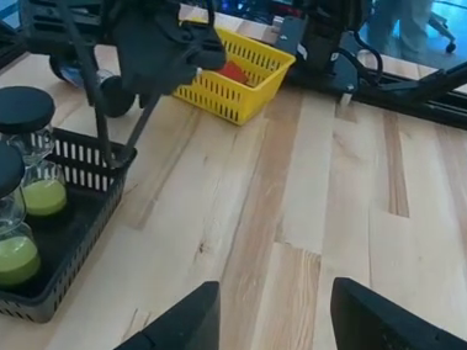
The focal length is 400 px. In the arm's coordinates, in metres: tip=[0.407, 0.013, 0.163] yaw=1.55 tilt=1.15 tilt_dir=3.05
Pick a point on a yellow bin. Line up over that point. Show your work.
Yellow bin: at (234, 100)
Spot straight below the gripper: below the picture
Gap right in the picture ≈ -0.002 m
Gap up in the picture ≈ 0.349 m
Picture right, in the arm's axes = (cos(yaw), sin(yaw)) = (cos(1.55), sin(1.55)) = (0.021, 1.000)
Picture up, in the arm's axes = (-sin(yaw), cos(yaw)) = (-1.000, 0.021)
Move = gap right × picture right + gap up × picture up = -0.002 × (0.021, 1.000) + 0.349 × (-1.000, 0.021) = (-0.349, 0.005) m
New position = tip + move = (0.407, 0.013) + (-0.349, 0.005) = (0.058, 0.018) m
Distance to move = √((-0.349)² + 0.005²) = 0.349 m
Lined up already (within 0.02 m)? 0.349 ≥ 0.02, so no
